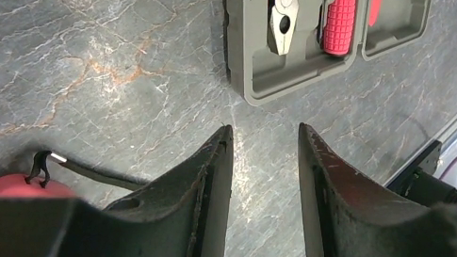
The camera sees the case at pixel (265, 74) at a depth of 10 inches.
